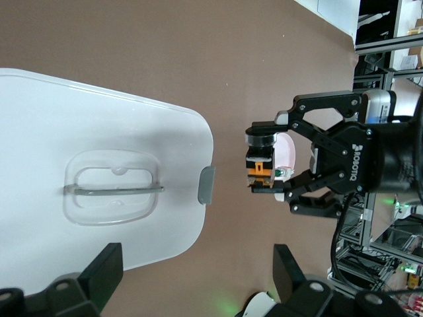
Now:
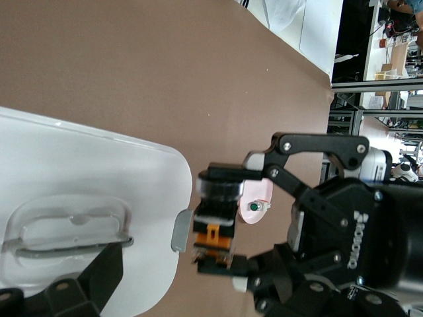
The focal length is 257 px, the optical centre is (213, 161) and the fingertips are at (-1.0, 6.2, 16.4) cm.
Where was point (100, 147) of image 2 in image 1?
[132, 109]
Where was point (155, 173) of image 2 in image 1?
[181, 132]
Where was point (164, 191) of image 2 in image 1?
[190, 149]
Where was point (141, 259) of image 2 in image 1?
[172, 208]
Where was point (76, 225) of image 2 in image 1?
[117, 175]
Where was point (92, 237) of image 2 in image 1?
[131, 186]
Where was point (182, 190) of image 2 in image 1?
[204, 149]
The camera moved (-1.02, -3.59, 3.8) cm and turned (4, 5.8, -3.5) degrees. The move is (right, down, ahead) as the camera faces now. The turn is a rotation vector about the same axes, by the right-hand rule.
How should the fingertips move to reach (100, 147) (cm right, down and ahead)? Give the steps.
Match in image 1: (132, 109)
Lens distortion: small
With the camera's turn undone = (132, 109) rotated by (-4, -5.8, 3.5) degrees = (107, 120)
Parallax in y = 120 − 147 = -27 px
Pixels from centre = 120 − 161 = -41 px
Depth = (focal length × move down − pixels from centre × move ahead) / parallax = (257 × (-3.59) − (-41) × 3.8) / (-27) = (-922.63 − (-155.8)) / (-27) = -766.83 / (-27) = 28.4 cm
Right of the camera = (x − centre x) × depth / focal length = (100 − 213) × 28.4 / 257 = -12.5 cm
Down from the camera = (y − centre y) × depth / focal length = (147 − 161) × 28.4 / 257 = -1.5 cm
From the fingertips = (right, down, depth) − fingertips = (-12.5, -1.5, 28.4) − (-1.0, 6.2, 16.4) = (-11.5, -7.7, 12.0) cm
Between the fingers? no
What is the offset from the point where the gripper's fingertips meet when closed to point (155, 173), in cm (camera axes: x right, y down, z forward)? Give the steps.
Match in image 1: (181, 132)
Lens distortion: small
With the camera's turn undone = (181, 132) rotated by (-4, -5.8, 3.5) degrees = (156, 147)
Parallax in y = 147 − 173 = -26 px
Pixels from centre = 147 − 161 = -14 px
Depth = (focal length × move down − pixels from centre × move ahead) / parallax = (257 × (-3.59) − (-14) × 3.8) / (-26) = (-922.63 − (-53.2)) / (-26) = -869.43 / (-26) = 33.4 cm
Right of the camera = (x − centre x) × depth / focal length = (155 − 213) × 33.4 / 257 = -7.5 cm
Down from the camera = (y − centre y) × depth / focal length = (173 − 161) × 33.4 / 257 = 1.6 cm
From the fingertips = (right, down, depth) − fingertips = (-7.5, 1.6, 33.4) − (-1.0, 6.2, 16.4) = (-6.5, -4.6, 17.0) cm
Between the fingers? no
